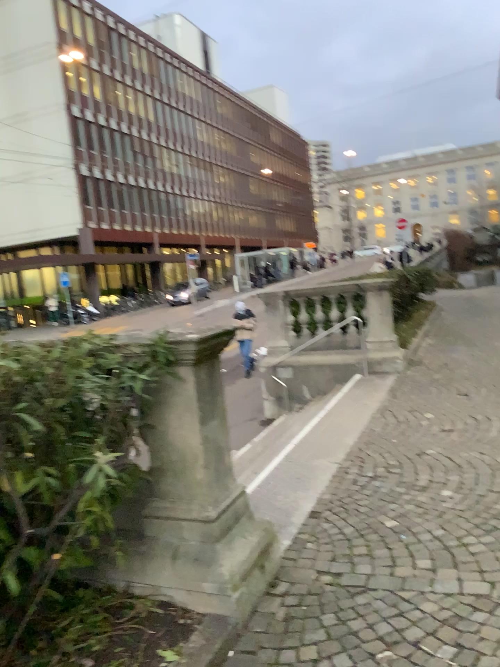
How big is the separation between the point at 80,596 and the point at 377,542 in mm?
1729

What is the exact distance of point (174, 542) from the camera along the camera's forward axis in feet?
9.27

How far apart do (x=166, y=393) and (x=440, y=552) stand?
182 centimetres

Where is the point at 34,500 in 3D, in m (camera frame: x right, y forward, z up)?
(-1.00, 2.56, -0.81)

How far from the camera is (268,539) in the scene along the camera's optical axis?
10.6 ft

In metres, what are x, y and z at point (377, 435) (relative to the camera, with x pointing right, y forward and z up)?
(1.16, 4.98, -0.98)

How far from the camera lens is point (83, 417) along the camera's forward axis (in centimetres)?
266

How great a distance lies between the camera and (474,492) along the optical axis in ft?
12.9

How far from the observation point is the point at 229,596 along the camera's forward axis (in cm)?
279

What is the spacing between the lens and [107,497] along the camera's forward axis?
2.62 metres

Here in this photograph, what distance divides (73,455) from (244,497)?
1.38m

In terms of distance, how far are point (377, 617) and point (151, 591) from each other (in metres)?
1.12

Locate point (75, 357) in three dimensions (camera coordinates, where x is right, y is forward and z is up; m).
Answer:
(-0.82, 2.61, -0.15)

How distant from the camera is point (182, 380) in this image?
113 inches

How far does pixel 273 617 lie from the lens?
2.72 meters

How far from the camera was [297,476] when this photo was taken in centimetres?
448

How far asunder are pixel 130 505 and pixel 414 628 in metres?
1.47
